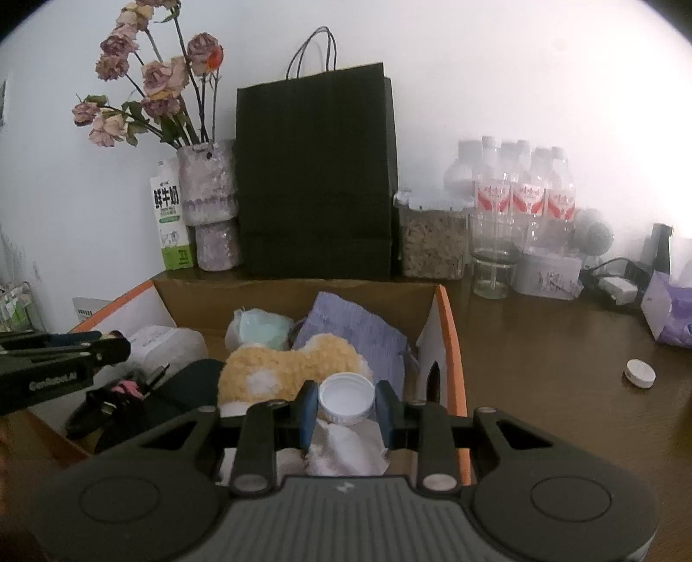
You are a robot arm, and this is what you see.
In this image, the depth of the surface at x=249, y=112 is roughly 42.8 cm.
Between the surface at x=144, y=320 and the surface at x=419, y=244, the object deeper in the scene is the surface at x=419, y=244.
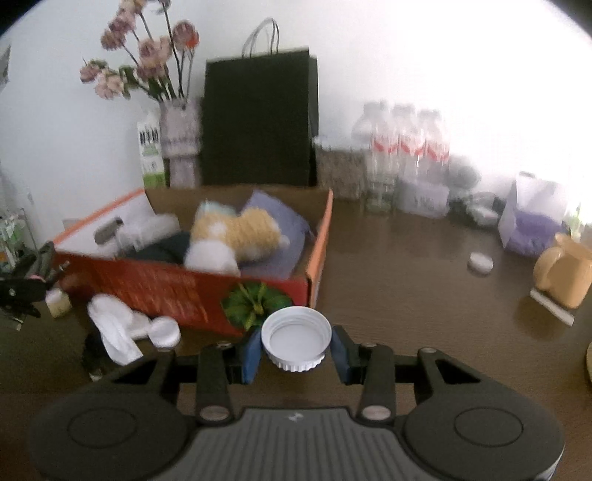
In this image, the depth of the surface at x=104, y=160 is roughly 78.3 cm.
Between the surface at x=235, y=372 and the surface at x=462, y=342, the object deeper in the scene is the surface at x=462, y=342.
